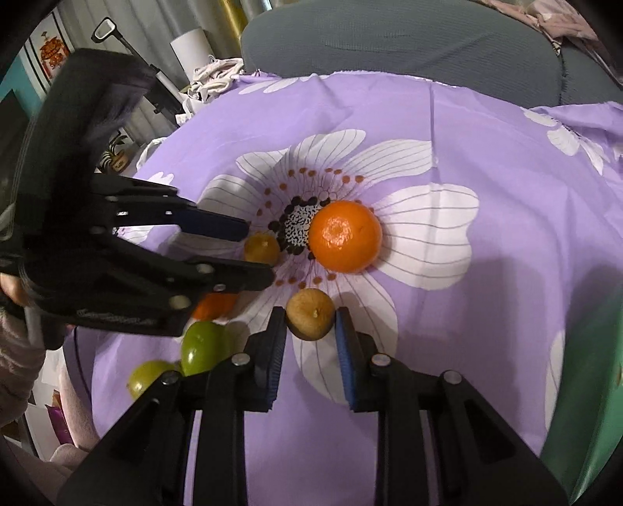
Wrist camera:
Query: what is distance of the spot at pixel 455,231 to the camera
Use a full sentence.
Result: The spot at pixel 455,231 appears at a camera distance of 5.1 in.
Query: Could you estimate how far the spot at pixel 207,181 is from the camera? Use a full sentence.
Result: The spot at pixel 207,181 lies at roughly 9.4 in from the camera.
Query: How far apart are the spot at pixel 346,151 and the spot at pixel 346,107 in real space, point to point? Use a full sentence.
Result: The spot at pixel 346,151 and the spot at pixel 346,107 sit about 5.2 in from each other.
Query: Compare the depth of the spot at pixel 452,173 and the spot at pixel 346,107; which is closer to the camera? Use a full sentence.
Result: From the camera's viewpoint, the closer of the spot at pixel 452,173 and the spot at pixel 346,107 is the spot at pixel 452,173.
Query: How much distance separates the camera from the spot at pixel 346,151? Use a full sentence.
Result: The depth of the spot at pixel 346,151 is 7.5 in.
